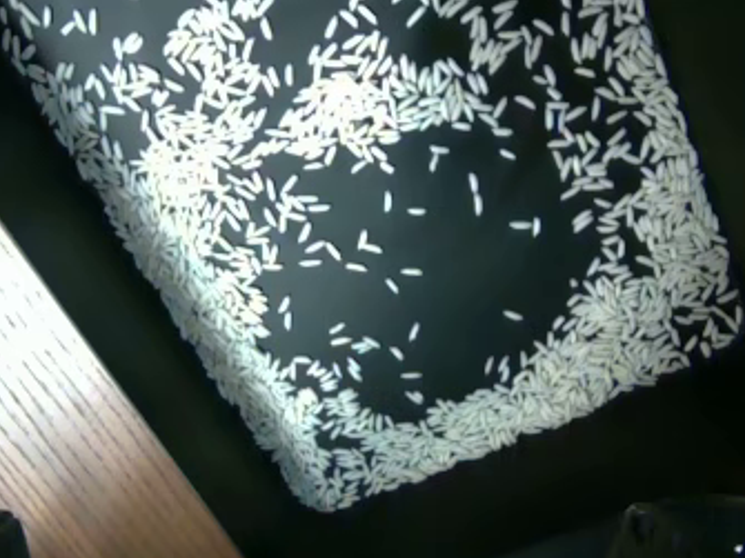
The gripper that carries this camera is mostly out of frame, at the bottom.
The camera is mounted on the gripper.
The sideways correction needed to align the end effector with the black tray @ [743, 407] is 5.2 inches to the right.
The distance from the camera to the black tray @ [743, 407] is 8.9 inches.
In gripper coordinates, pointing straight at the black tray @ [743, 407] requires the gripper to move down.
